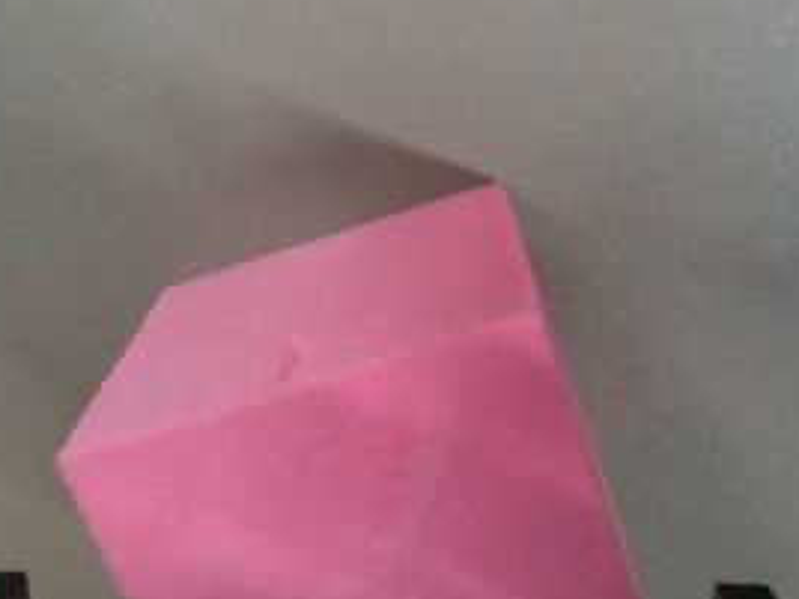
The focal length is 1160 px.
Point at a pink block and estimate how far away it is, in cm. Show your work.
Location: (332, 472)
Edges: (130, 597), (593, 447)
Span in pixels = √((593 − 130)² + (597 − 447)²) = 487 px
True span ≈ 5.9 cm
Distance from the camera = focal length × true span / span in pixels = 1160 × 5.9 / 487 = 14.1 cm
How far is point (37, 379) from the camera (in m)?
0.199
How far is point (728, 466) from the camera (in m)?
0.203
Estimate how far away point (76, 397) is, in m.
0.199
